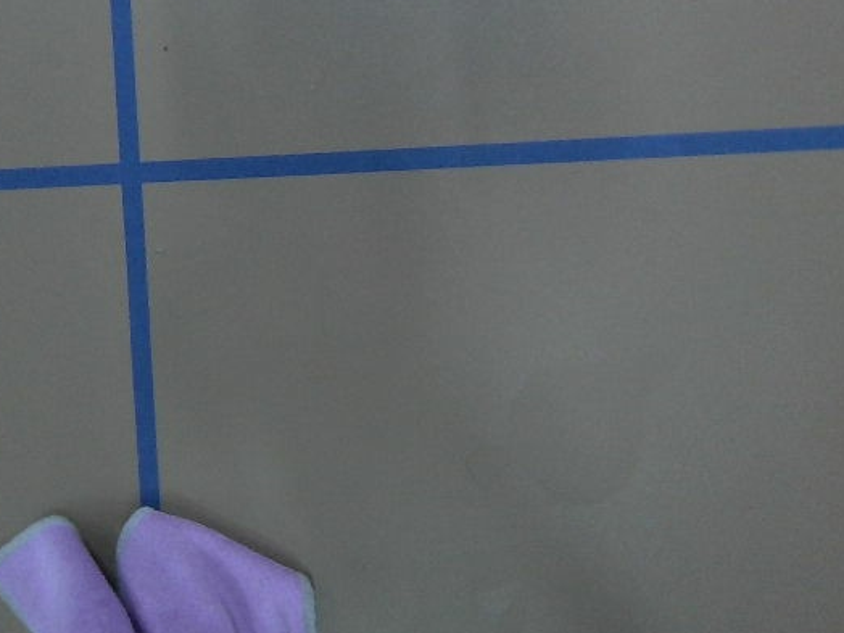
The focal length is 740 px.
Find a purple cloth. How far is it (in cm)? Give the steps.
Location: (195, 587)
Edges: (119, 575), (303, 575)
Apparent size = 303 - 119 = 184 px
Real size ≈ 8.8 cm
Distance from the camera = focal length · real size / apparent size = 740 · 8.8 / 184 = 35.4 cm
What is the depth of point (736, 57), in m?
0.320
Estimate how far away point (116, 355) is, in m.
0.363
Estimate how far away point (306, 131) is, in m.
0.344
